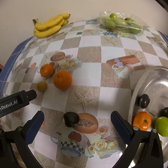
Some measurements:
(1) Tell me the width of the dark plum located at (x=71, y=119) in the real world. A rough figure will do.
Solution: 3 cm, roughly.
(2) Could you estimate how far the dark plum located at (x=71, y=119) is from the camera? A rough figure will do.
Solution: Roughly 13 cm from the viewpoint.
